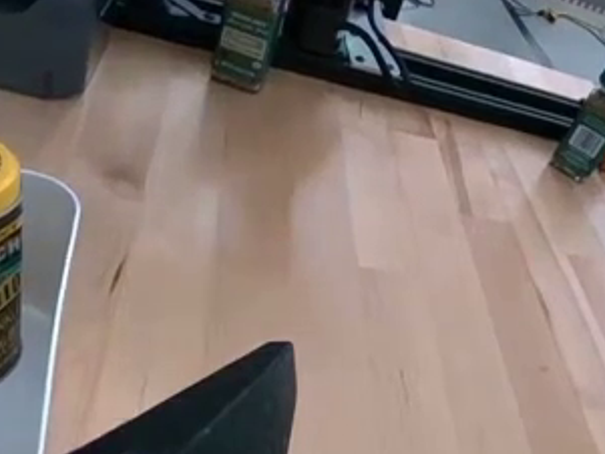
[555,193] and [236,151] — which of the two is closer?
[236,151]

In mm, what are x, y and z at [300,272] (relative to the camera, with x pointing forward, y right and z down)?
(427, 0, 29)

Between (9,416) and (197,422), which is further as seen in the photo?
(9,416)

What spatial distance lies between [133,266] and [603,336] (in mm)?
327

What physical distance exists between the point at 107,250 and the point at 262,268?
0.293 feet

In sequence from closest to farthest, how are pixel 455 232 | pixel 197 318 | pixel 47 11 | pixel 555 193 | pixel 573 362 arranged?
pixel 197 318, pixel 573 362, pixel 47 11, pixel 455 232, pixel 555 193

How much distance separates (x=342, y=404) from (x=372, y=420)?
0.061 feet

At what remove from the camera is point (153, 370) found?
1.136 feet

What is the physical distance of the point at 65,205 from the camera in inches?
12.21

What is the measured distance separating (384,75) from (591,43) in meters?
3.194

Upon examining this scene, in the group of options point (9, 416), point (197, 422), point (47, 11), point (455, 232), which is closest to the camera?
point (197, 422)

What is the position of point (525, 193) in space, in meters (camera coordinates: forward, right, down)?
(0.575, 0.203, -0.031)

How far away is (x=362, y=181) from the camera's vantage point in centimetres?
52.1

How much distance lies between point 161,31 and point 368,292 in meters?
0.318

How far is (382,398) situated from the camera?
14.32 inches

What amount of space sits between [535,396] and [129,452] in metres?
0.370

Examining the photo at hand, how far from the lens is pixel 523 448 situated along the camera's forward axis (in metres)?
0.359

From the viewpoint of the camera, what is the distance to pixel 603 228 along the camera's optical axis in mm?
567

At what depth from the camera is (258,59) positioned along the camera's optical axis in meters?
0.552

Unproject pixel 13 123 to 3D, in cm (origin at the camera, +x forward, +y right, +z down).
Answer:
(46.7, -18.4, -6.6)

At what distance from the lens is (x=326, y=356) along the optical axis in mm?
378

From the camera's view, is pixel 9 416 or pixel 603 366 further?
pixel 603 366

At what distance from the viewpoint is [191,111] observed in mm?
532
